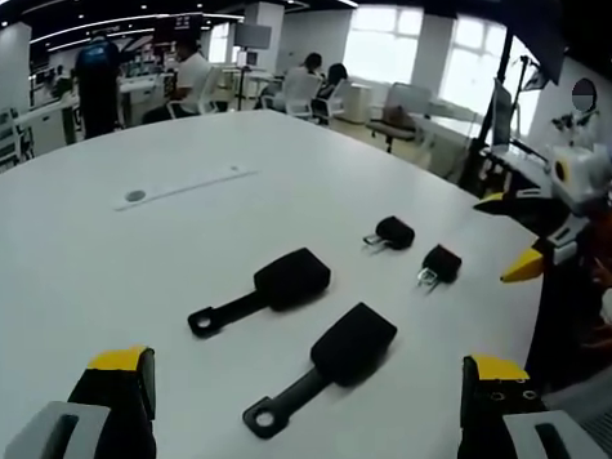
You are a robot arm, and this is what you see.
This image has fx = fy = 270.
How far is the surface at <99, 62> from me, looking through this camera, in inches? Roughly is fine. 58 in.
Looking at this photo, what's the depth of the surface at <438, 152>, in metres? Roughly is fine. 2.25 m.
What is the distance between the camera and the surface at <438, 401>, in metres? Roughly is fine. 0.20 m.
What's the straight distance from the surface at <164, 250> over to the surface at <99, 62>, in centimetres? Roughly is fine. 242 cm.
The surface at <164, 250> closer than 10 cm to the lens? No.
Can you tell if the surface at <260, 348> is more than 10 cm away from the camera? Yes.
